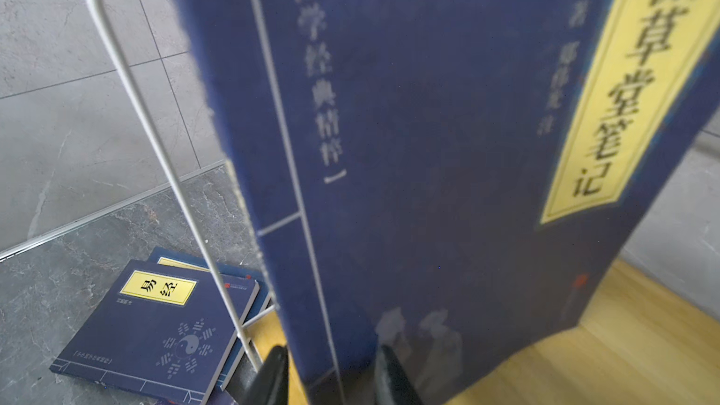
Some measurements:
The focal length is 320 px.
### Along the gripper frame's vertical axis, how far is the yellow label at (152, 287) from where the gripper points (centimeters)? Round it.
20 cm down

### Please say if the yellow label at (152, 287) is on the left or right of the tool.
left

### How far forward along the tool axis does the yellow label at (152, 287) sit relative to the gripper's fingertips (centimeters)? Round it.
23 cm

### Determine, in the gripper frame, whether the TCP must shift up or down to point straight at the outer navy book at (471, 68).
up

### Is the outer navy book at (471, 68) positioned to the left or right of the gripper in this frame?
right

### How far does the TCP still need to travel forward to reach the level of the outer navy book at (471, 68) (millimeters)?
6 mm

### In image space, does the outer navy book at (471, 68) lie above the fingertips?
yes

